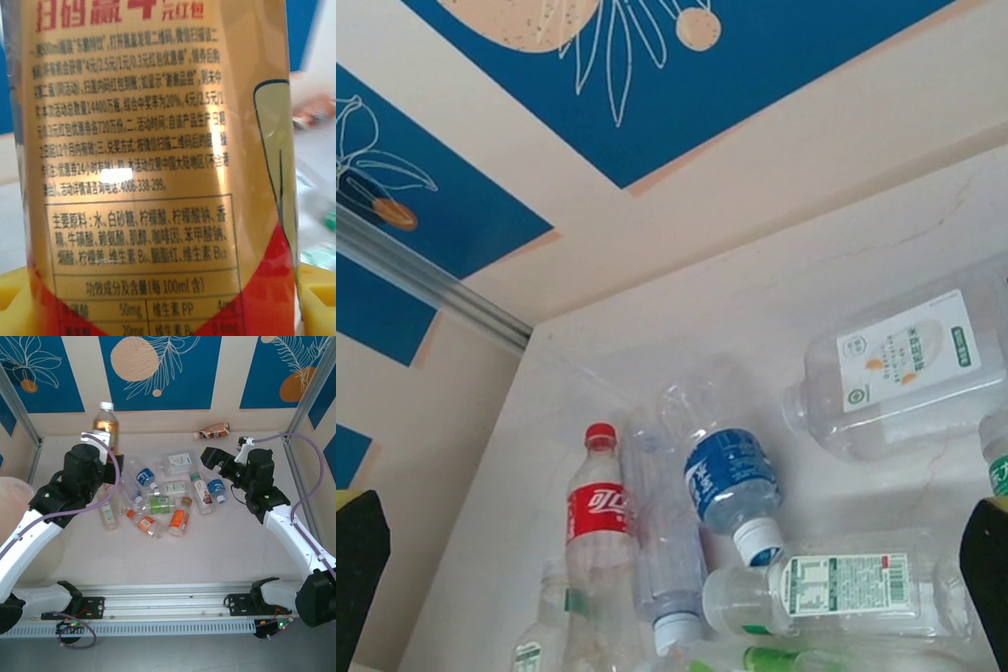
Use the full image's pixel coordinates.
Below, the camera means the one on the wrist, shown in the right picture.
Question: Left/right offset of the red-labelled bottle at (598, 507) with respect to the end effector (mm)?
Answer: The side-to-side move that centers the gripper on the red-labelled bottle at (598, 507) is 60 millimetres left.

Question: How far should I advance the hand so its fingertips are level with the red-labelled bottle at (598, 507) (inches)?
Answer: To be level with the red-labelled bottle at (598, 507), the gripper must still advance 11.6 inches.

